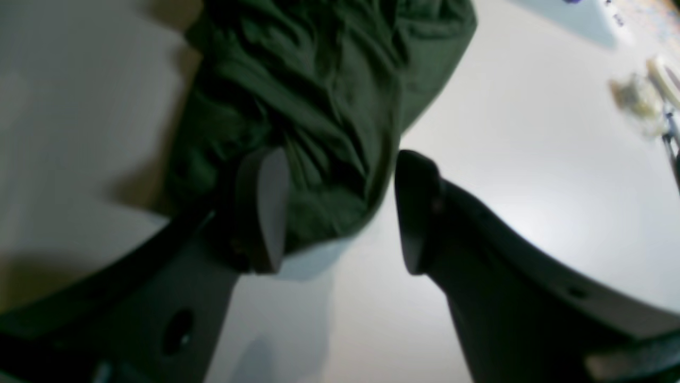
Depth estimate for the spot at x=56, y=23, please. A rough figure will do.
18 cm
The spot at x=51, y=20 is how far from the spot at x=59, y=185? A rough figure will do.
11 cm
Compute the depth of the spot at x=208, y=163 in camera coordinates. A rough figure will do.
17 cm
how far apart the spot at x=379, y=356 and the spot at x=208, y=163
A rough figure will do.
15 cm
Is it the spot at x=585, y=57 or the spot at x=176, y=105 that's closer to the camera?
the spot at x=176, y=105
Work out how far the spot at x=51, y=20 is from the camera's viewpoint. A rough figure will do.
18 cm
